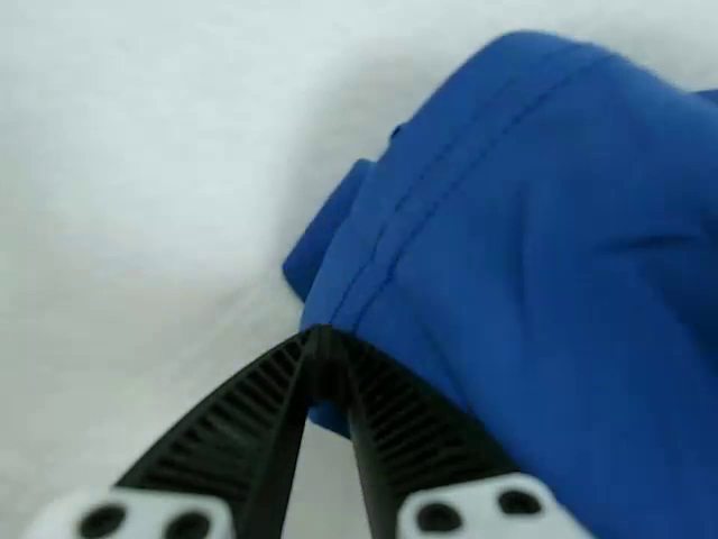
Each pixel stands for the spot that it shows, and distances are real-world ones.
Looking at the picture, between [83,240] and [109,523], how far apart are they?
4.07 inches

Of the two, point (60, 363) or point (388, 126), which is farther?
point (60, 363)

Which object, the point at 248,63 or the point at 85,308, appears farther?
the point at 85,308

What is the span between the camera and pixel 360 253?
12.6 cm

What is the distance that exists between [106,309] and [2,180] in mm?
47

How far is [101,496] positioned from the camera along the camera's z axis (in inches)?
2.96

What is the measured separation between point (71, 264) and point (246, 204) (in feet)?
0.191

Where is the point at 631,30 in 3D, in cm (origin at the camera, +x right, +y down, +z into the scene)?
(7.0, -6.2, 13.1)

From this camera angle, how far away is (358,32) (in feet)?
0.435

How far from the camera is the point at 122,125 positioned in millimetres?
141

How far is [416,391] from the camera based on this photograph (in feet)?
0.345

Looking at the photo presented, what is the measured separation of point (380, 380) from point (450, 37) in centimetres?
8.9

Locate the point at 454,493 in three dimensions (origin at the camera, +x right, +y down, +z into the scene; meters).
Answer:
(0.015, 0.034, 0.077)

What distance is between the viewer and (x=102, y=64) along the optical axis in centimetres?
13.6

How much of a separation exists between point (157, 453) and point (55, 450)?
12.5cm

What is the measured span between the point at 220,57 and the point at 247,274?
0.061 m

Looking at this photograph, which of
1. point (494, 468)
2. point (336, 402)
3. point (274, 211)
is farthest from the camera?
point (274, 211)

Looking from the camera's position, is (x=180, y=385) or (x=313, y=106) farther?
(x=180, y=385)

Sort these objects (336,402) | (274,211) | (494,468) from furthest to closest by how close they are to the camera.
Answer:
(274,211) → (336,402) → (494,468)

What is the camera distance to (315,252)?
152 mm

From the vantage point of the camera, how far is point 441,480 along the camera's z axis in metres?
0.083

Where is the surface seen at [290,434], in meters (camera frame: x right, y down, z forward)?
(-0.014, 0.034, 0.105)

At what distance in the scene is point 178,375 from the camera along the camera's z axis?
0.170 m
